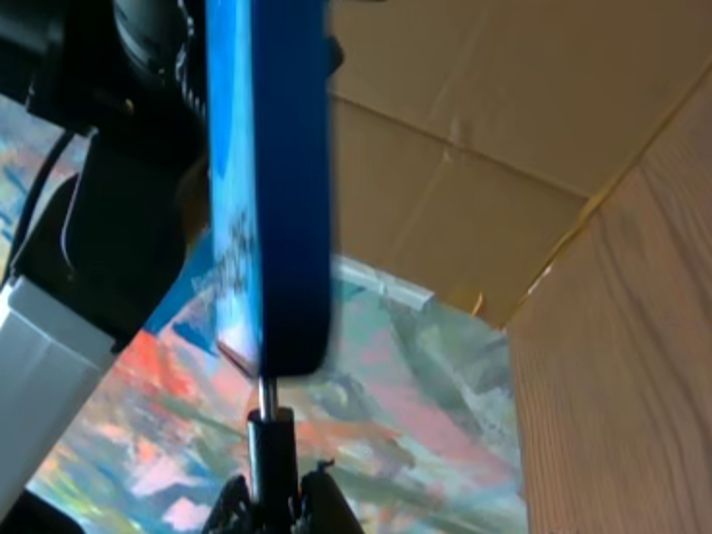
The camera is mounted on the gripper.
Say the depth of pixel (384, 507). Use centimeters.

about 119.7 cm

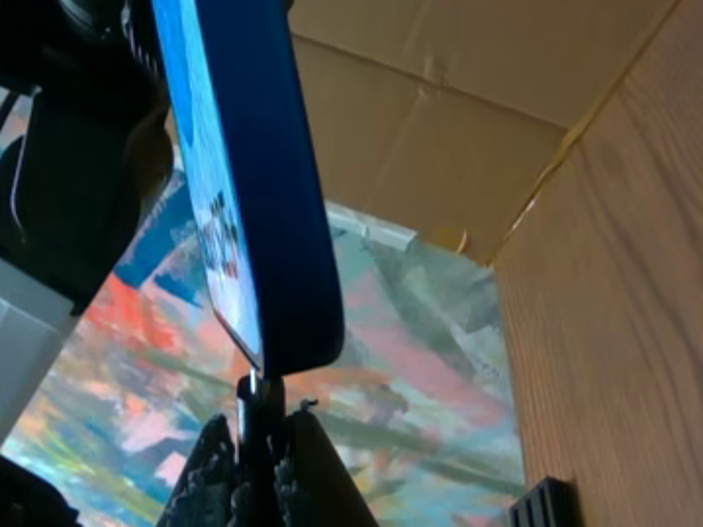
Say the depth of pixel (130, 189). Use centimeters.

about 23.8 cm

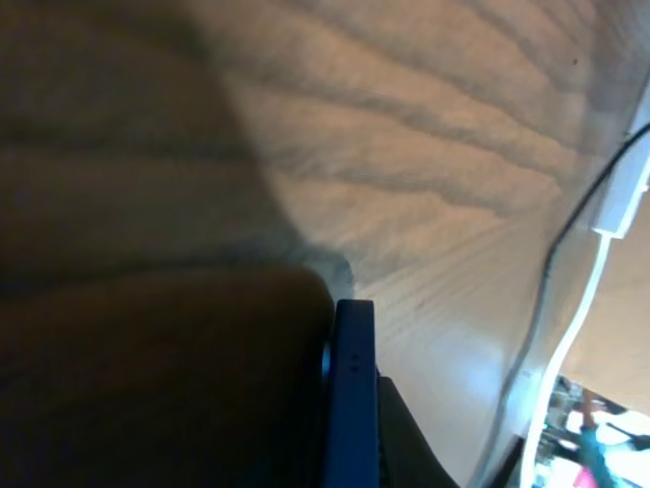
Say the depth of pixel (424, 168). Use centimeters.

about 10.2 cm

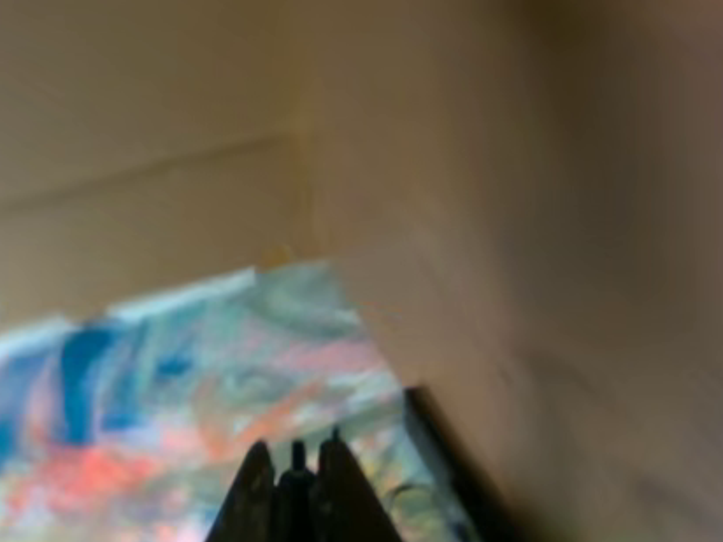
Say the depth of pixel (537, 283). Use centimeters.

about 33.0 cm

